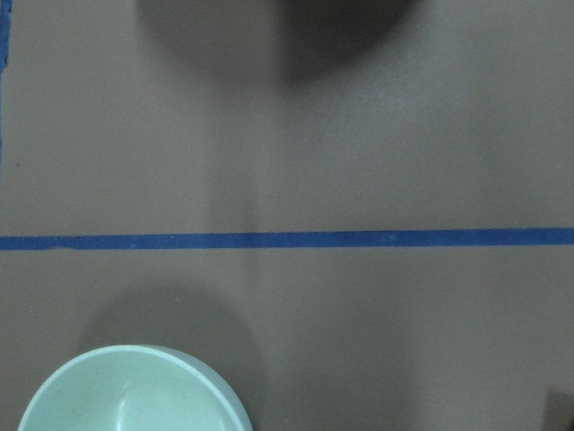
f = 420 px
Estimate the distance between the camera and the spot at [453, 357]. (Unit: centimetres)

Somewhere near 24.7 cm.

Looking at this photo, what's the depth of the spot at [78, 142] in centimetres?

Roughly 29.8 cm from the viewpoint.

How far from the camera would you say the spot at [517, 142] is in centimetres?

Looks like 25.0 cm.

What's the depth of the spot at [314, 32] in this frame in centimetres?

I'd estimate 27.6 cm.

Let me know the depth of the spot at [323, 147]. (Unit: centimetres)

About 26.9 cm.

